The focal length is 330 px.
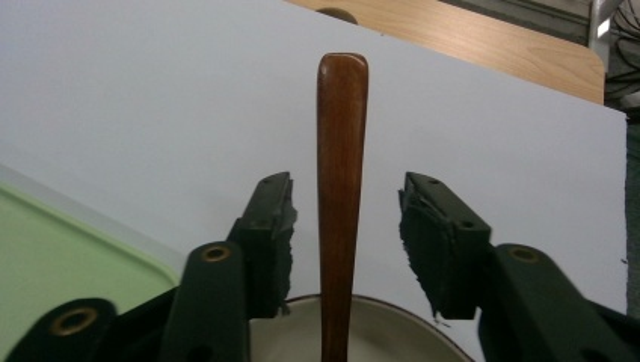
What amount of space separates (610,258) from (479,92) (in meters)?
0.139

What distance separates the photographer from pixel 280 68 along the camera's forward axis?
0.843 feet

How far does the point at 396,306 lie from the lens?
110 millimetres

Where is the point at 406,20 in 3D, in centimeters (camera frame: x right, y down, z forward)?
(8.6, -15.8, 32.2)

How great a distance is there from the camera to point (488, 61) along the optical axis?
11.86 inches

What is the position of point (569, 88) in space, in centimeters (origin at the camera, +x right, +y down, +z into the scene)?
(22.4, -8.3, 29.1)

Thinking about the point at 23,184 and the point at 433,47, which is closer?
the point at 23,184

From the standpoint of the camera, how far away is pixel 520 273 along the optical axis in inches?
2.44

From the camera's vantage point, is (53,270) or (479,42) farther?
(479,42)

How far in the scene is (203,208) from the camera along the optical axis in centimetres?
20.1

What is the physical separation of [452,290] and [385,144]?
16.3cm

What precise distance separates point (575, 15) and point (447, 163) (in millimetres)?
1786

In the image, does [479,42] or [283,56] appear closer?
[283,56]

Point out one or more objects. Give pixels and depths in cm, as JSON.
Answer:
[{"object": "cream round bowl", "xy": [378, 332], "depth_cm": 12.7}, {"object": "dark brown wooden handle", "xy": [340, 196], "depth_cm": 8.4}]

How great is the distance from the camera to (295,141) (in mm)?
227

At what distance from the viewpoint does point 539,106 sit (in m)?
0.251

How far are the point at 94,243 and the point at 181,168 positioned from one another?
6.5cm

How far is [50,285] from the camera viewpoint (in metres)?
0.173
